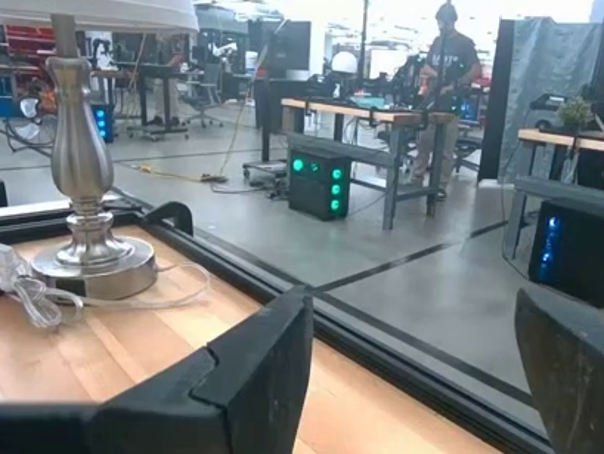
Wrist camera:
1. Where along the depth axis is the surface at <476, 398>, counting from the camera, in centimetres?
35.1cm
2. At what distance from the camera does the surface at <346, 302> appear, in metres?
2.483m
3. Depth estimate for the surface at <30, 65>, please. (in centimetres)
468.0cm
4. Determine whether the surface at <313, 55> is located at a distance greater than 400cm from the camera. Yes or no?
Yes
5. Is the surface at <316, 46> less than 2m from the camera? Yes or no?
No
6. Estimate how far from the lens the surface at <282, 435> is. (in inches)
3.4in
